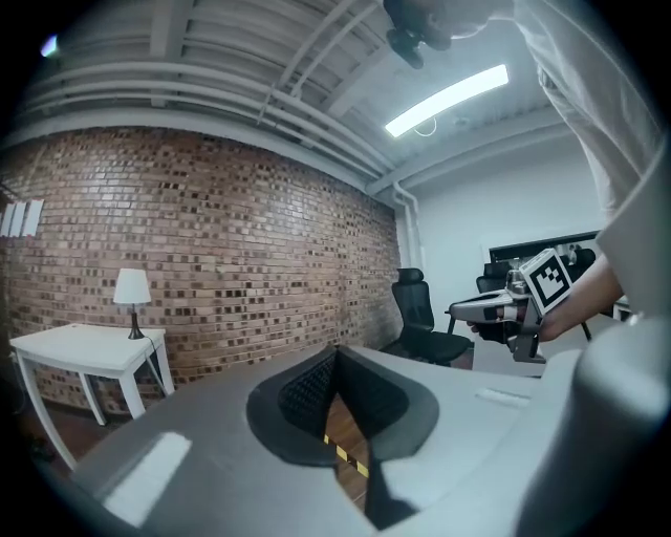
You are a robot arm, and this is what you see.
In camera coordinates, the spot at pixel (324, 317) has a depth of 155 cm.
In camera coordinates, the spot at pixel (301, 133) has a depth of 145 cm.
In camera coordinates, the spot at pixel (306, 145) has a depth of 162 cm.
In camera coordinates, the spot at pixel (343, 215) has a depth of 191 cm.
